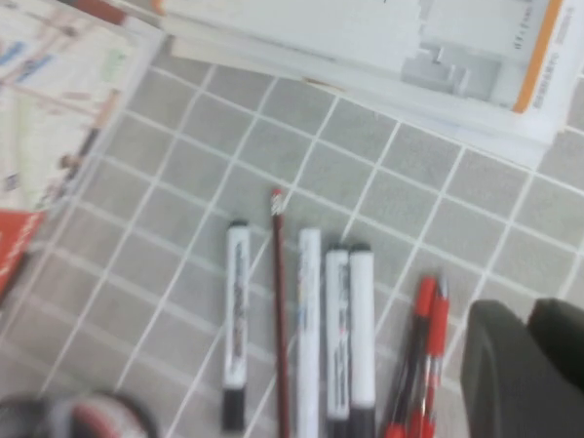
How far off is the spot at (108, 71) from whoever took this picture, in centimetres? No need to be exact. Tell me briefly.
The spot at (108, 71) has a depth from the camera of 43 centimeters.
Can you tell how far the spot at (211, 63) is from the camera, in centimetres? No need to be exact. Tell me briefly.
The spot at (211, 63) lies at roughly 44 centimeters from the camera.
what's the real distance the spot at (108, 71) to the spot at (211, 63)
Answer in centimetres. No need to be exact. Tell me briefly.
The distance of the spot at (108, 71) from the spot at (211, 63) is about 7 centimeters.
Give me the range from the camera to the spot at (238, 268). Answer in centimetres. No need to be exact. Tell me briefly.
From the lens, the spot at (238, 268) is about 40 centimeters away.
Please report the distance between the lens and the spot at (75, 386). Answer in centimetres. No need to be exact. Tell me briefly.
The distance between the lens and the spot at (75, 386) is 41 centimeters.
